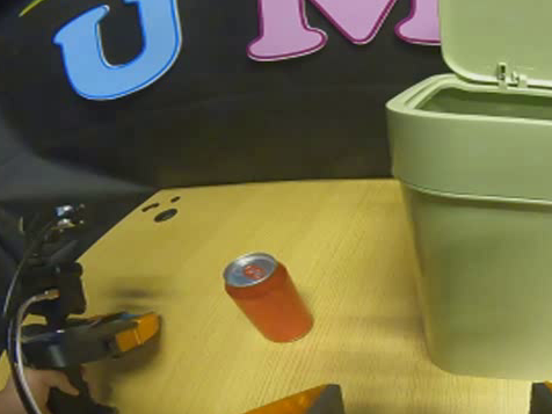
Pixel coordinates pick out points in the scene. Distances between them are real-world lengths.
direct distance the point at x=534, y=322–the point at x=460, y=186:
5.4 inches
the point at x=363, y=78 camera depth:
20.4 inches
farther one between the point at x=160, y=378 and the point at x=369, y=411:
The point at x=160, y=378
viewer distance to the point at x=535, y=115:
10.2 inches
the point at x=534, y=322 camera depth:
7.2 inches
